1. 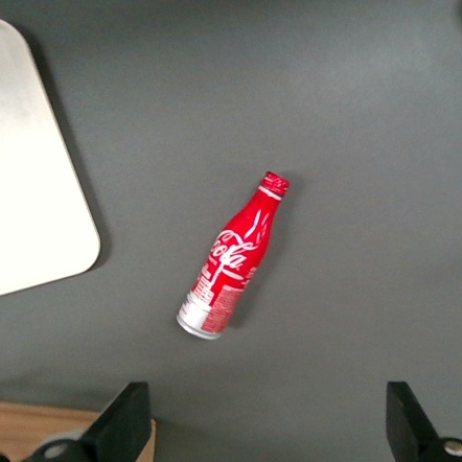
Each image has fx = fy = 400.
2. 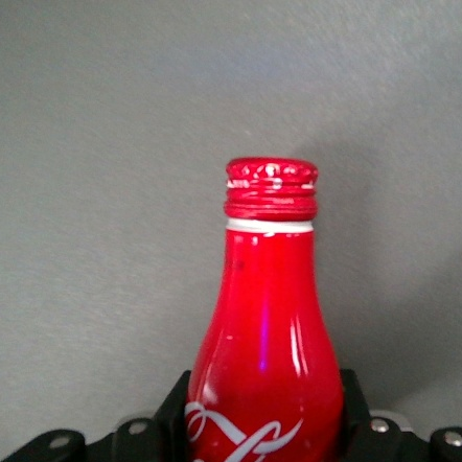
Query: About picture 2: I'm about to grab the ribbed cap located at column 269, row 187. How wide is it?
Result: 1.7 cm
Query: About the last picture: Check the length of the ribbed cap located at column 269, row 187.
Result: 2.4 cm
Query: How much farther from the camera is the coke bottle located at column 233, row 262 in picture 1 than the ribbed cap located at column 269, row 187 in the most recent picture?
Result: 29.4 cm
